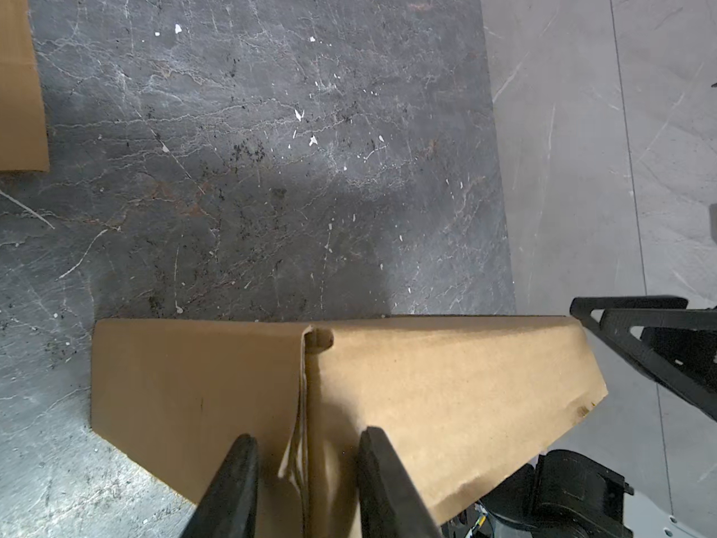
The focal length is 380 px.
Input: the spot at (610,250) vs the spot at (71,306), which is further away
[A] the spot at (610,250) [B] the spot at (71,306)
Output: A
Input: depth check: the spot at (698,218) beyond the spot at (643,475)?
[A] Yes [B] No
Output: B
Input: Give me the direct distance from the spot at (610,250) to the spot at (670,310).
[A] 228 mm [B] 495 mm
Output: B
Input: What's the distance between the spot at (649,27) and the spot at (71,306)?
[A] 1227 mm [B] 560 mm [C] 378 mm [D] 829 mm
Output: D
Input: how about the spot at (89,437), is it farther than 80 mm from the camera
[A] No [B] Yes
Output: B
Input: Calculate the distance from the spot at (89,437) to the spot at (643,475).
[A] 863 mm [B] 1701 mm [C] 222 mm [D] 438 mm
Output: A
